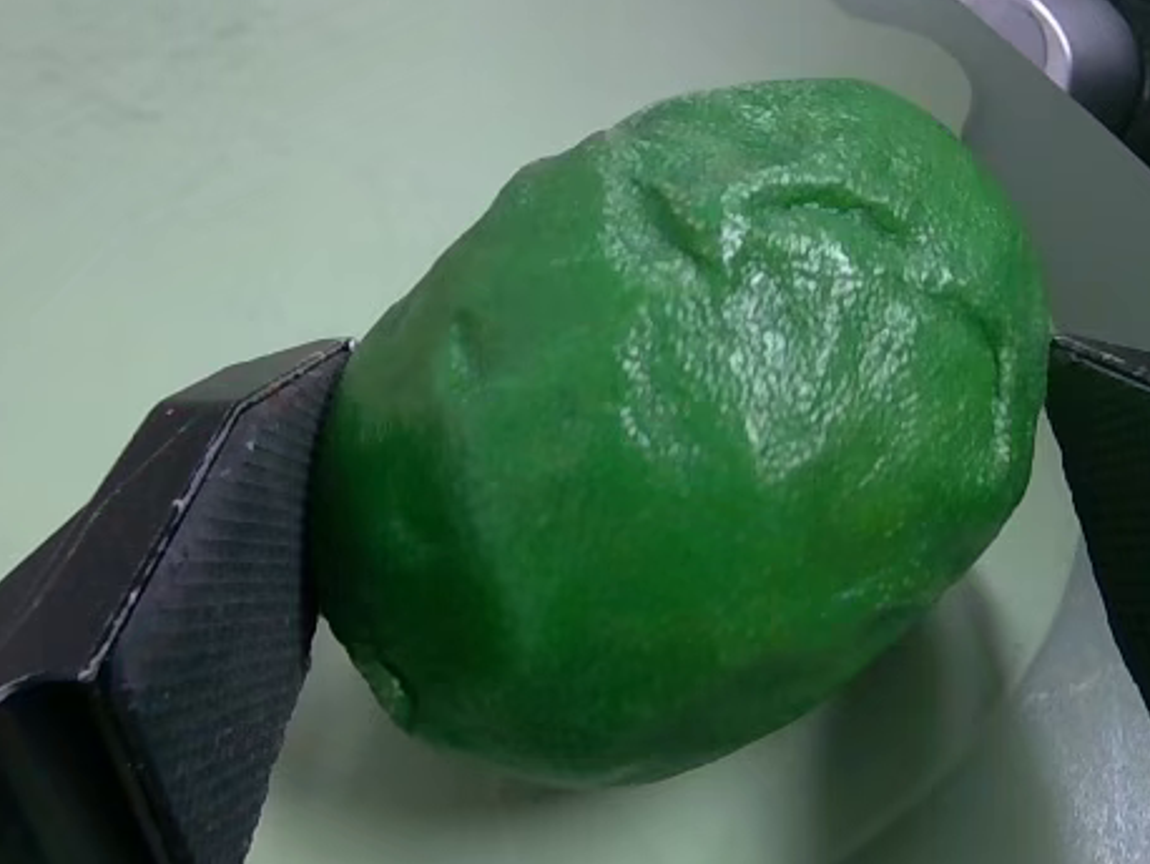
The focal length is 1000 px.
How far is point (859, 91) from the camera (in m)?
0.093
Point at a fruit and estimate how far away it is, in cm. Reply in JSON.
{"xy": [691, 425], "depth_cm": 6.9}
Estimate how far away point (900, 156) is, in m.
0.085
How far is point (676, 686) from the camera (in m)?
0.070
